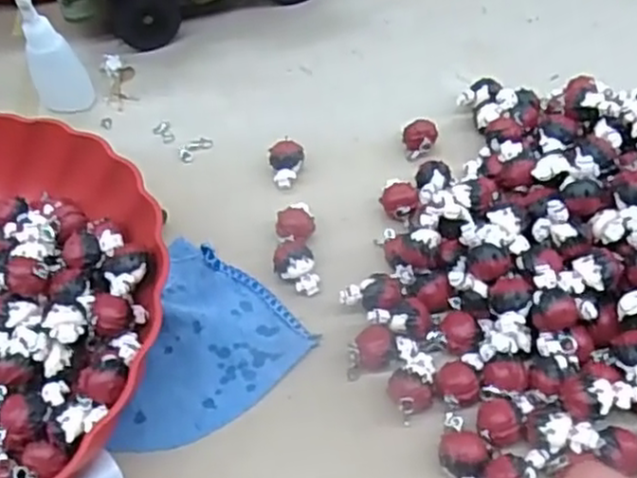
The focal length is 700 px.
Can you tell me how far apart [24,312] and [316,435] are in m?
0.146

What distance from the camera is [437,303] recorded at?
1.113 feet

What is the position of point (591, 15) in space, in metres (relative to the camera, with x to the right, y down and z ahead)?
(0.190, -0.155, 0.491)

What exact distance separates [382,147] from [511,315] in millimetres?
148

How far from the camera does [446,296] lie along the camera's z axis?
1.114 feet

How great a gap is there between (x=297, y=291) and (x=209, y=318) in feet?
0.152

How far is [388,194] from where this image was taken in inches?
15.13

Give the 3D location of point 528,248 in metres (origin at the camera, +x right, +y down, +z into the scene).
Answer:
(0.100, 0.005, 0.335)

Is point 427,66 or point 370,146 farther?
point 427,66

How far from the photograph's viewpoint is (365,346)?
1.069 feet

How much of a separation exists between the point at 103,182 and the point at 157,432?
0.442ft

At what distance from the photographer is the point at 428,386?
0.316 meters

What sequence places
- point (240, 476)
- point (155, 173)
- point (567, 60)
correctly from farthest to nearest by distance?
point (567, 60) → point (155, 173) → point (240, 476)

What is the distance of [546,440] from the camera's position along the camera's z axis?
0.298 m

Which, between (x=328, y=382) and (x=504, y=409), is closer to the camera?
(x=504, y=409)

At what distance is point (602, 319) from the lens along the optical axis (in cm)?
32.3

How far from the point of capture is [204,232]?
1.273 ft

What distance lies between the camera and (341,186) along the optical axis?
15.88 inches

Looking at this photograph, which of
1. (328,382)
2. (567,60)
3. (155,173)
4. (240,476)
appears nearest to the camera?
(240,476)

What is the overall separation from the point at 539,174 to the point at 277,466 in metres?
0.188

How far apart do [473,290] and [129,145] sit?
229 millimetres

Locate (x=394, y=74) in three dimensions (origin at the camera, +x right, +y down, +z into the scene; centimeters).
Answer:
(5.1, -11.0, 46.8)
